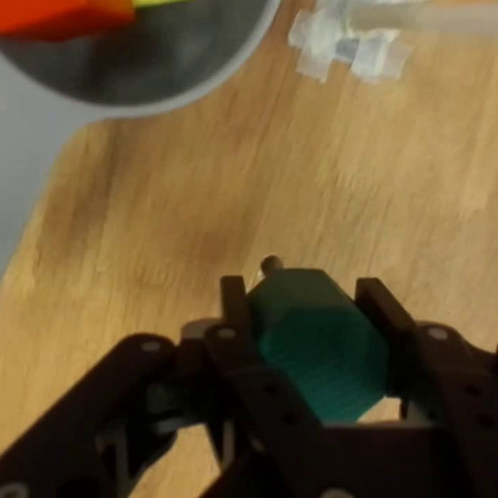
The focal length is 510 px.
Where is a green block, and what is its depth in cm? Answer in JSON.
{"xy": [320, 346], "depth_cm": 13.3}
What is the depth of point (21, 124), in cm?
12.6
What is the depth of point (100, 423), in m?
0.09
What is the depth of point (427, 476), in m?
0.08
